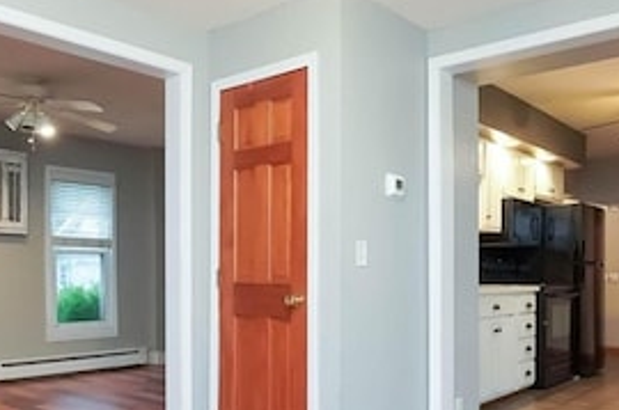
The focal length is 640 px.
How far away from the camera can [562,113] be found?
20.1 ft

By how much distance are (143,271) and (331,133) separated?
4.91 meters

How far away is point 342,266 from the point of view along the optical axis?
9.75 ft

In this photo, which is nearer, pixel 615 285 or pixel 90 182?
pixel 90 182

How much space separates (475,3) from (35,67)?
118 inches

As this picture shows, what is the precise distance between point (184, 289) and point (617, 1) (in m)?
2.49

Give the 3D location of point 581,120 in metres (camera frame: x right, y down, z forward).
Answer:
(2.63, -0.78, 6.43)

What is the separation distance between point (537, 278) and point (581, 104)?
1.62 metres

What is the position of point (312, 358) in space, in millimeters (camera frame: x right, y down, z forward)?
(15, 738, 2976)

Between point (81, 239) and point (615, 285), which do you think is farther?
point (615, 285)

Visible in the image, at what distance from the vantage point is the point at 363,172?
3.16 m

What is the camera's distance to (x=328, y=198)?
119 inches

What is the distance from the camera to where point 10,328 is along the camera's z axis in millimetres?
6085

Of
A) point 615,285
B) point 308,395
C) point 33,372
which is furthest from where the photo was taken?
point 615,285

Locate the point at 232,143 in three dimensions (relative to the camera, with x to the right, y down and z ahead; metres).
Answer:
(-0.41, -0.31, 3.45)

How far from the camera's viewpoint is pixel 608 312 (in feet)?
27.6

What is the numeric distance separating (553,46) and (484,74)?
539 millimetres

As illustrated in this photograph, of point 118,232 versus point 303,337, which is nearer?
point 303,337

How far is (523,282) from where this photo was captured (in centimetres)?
621

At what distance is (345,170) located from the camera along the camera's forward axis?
3041 millimetres

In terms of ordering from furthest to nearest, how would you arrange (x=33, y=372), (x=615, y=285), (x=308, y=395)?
(x=615, y=285), (x=33, y=372), (x=308, y=395)

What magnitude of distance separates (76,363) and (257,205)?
4.20 m

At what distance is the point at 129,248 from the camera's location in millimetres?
7263
